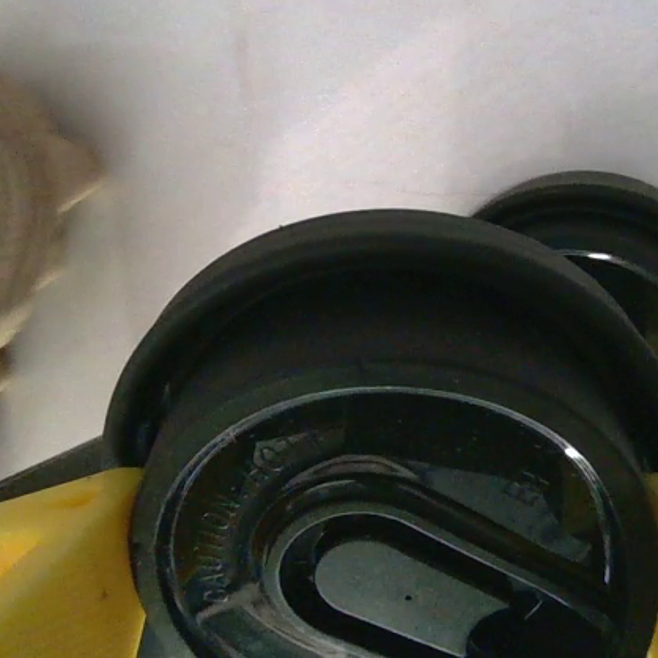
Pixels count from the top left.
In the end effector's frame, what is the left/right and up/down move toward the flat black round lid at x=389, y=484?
0.1 cm to the left; 1.3 cm up
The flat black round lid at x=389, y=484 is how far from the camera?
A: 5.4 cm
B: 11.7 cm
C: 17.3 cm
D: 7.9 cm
D: 7.9 cm
